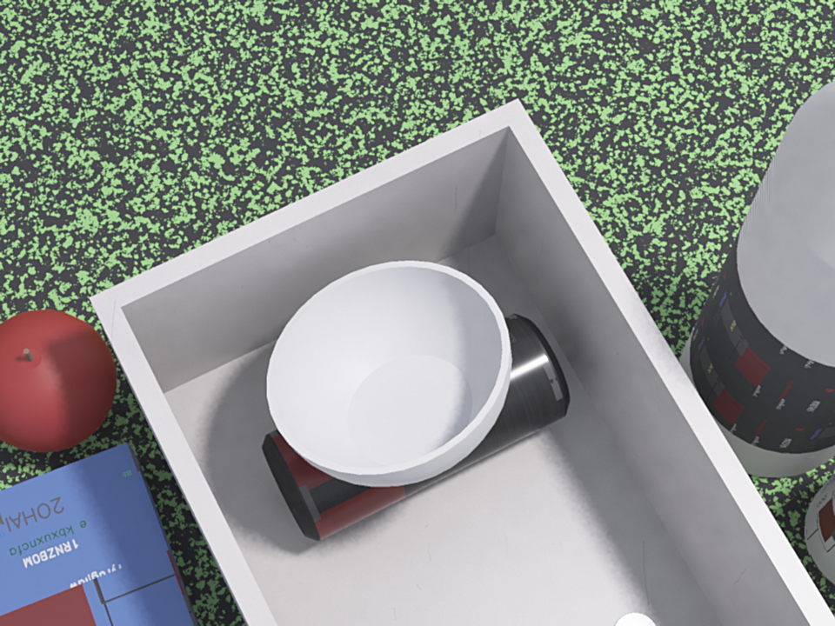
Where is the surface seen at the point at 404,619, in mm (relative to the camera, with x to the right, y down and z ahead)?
(-6, 138, 765)

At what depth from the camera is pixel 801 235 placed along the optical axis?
584 mm

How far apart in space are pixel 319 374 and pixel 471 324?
7.0 cm

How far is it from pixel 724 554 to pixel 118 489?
0.266m

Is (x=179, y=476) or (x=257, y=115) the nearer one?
(x=179, y=476)

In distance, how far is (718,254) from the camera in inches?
32.85

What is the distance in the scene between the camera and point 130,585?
739mm

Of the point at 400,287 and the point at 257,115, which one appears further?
the point at 257,115

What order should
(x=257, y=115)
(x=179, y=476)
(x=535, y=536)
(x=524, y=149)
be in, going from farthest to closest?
(x=257, y=115) > (x=535, y=536) > (x=524, y=149) > (x=179, y=476)

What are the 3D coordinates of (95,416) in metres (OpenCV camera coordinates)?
(-0.145, 0.046, 0.763)

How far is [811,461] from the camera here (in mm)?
774

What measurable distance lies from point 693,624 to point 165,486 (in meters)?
0.250

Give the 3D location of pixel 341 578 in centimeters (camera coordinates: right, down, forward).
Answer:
(-3.5, 12.1, 77.2)

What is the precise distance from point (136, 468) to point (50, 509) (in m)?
0.042

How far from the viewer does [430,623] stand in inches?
30.11

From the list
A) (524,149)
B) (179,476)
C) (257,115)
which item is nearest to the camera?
(179,476)

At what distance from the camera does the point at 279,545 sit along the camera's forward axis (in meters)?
0.777

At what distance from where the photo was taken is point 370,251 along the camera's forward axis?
2.536ft

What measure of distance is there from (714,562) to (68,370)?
0.966ft

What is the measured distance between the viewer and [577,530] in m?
0.781

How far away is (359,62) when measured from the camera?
0.870 metres

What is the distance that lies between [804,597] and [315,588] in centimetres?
22.8

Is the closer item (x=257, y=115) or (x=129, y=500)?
(x=129, y=500)
